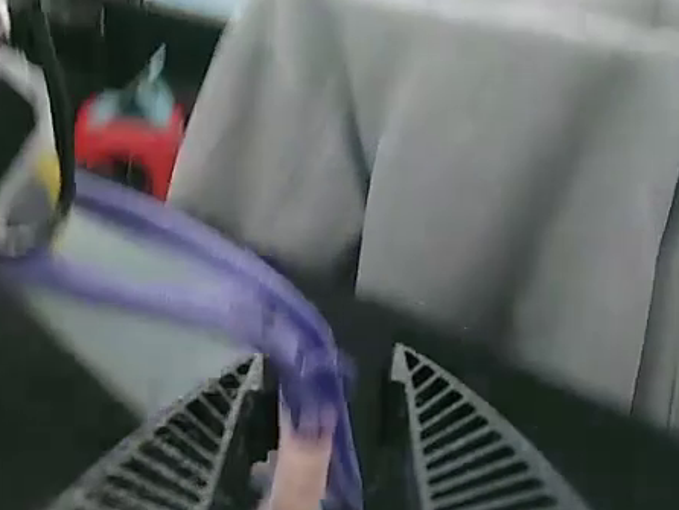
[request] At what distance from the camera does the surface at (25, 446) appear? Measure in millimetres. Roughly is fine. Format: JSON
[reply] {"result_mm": 351}
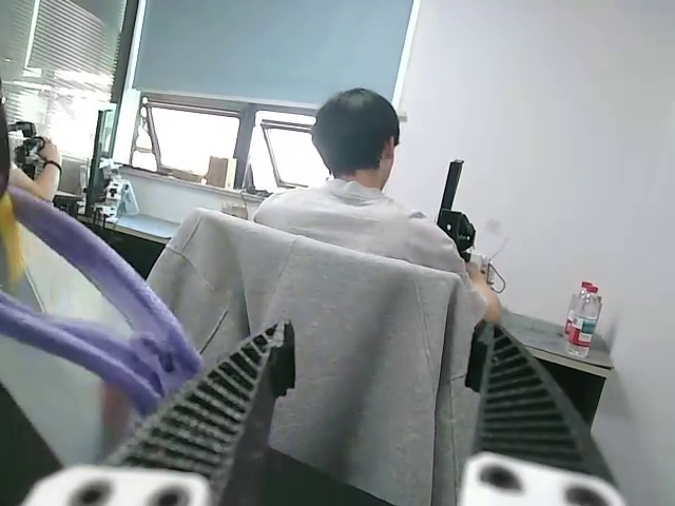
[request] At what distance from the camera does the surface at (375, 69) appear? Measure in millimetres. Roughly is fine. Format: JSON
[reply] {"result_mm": 2066}
